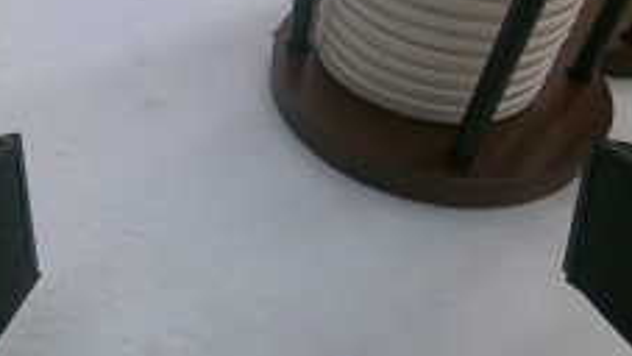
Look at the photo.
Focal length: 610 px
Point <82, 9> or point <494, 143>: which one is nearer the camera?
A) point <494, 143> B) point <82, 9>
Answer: A) point <494, 143>
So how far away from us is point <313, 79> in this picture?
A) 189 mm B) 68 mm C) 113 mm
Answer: A) 189 mm
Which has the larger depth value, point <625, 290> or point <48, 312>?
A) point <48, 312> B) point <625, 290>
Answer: A) point <48, 312>
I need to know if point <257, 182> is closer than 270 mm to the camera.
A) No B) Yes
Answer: B) Yes
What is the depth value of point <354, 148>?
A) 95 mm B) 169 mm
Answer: B) 169 mm
